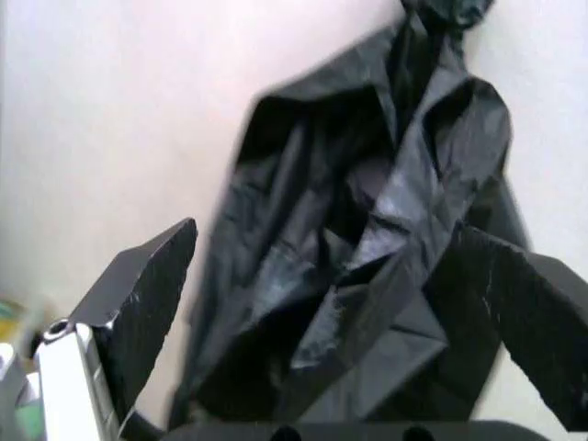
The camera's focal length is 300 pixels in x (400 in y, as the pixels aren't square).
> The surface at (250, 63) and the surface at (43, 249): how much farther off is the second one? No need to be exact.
by 138 millimetres
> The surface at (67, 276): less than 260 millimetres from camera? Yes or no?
No.
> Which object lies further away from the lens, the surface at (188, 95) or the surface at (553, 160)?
Probably the surface at (188, 95).
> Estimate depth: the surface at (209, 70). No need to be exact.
Roughly 368 millimetres.
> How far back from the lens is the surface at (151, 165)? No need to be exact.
Around 411 millimetres.
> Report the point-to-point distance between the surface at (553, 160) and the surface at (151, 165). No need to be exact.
Approximately 467 millimetres.
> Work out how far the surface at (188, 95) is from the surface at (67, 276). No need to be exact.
Close to 321 millimetres.
